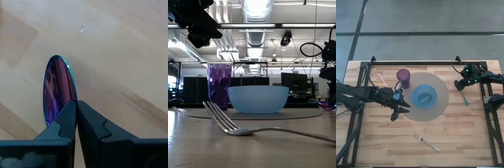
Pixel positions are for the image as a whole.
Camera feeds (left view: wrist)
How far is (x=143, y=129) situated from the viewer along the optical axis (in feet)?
0.406

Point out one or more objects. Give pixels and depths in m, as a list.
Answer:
- iridescent spoon (59, 88): 0.117 m

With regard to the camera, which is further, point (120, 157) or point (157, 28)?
point (157, 28)

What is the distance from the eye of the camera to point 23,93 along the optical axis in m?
0.132

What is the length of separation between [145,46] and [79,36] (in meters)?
0.054

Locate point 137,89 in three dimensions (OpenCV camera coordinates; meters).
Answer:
(0.042, 0.005, 0.126)

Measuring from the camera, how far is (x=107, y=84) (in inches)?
5.04

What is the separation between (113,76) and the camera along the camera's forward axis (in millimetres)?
128

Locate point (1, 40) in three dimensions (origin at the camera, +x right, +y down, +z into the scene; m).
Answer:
(-0.080, -0.043, 0.138)

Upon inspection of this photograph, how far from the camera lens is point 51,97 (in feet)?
0.398

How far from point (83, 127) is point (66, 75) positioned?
0.142 ft

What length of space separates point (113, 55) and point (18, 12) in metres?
0.099

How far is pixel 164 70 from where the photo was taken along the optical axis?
0.126 m

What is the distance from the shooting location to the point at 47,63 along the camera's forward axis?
0.435 feet

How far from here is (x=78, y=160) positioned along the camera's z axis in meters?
0.127

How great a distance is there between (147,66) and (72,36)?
0.067 metres

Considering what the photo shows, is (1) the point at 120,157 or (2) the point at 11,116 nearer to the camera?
(1) the point at 120,157

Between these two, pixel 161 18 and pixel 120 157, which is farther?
pixel 161 18
